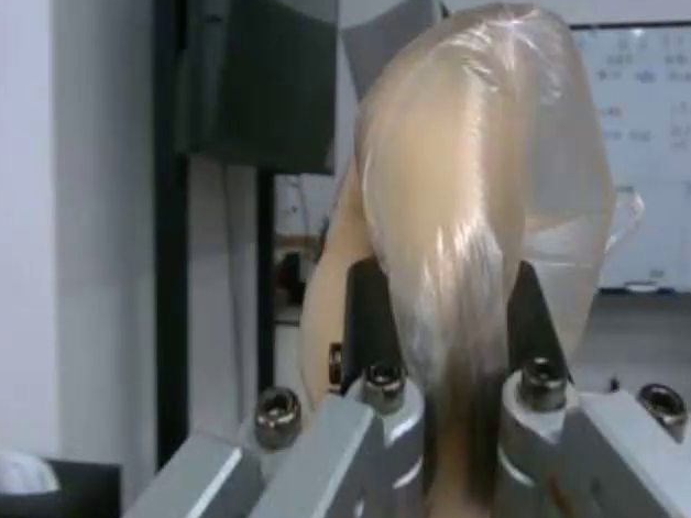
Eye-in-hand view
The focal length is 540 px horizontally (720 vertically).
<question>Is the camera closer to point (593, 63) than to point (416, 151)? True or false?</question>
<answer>false</answer>
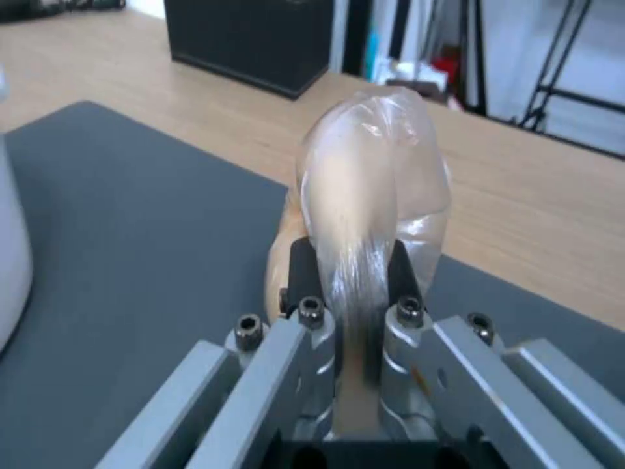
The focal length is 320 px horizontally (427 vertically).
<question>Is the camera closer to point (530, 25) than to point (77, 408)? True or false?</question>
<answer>false</answer>
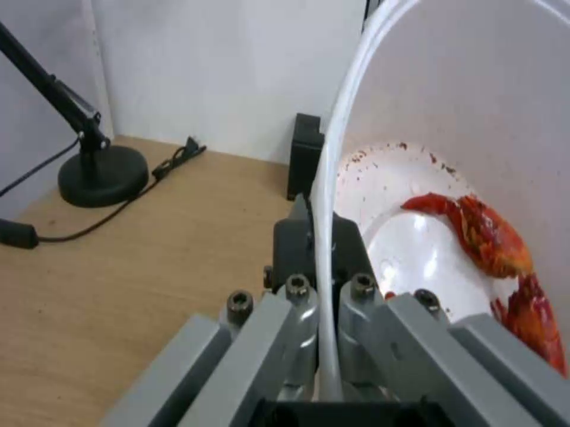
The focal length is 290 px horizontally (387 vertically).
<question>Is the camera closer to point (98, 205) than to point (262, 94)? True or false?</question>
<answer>true</answer>
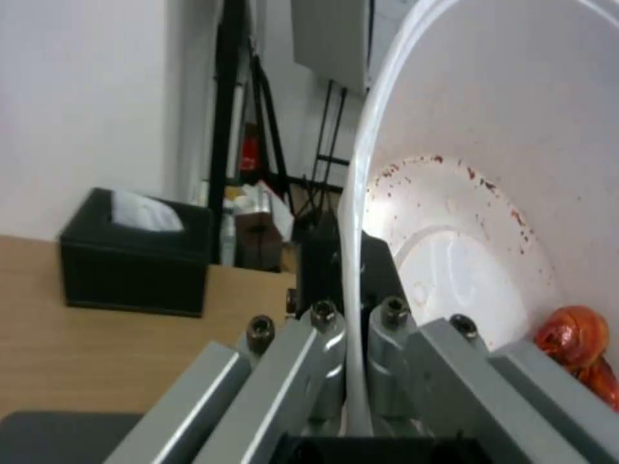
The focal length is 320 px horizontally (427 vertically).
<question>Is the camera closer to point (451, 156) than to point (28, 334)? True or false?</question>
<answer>true</answer>
